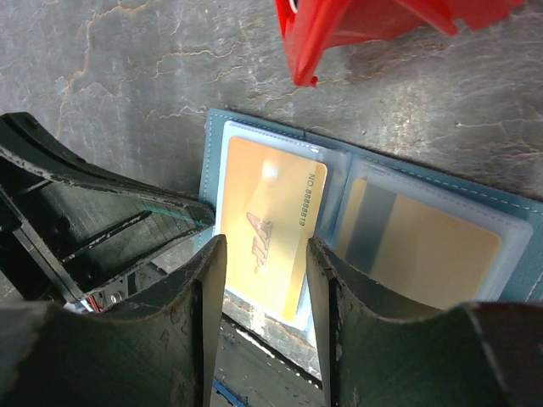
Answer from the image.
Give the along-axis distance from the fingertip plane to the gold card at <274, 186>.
2.5 centimetres
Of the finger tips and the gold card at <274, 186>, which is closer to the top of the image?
The gold card at <274, 186>
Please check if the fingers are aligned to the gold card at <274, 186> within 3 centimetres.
Yes
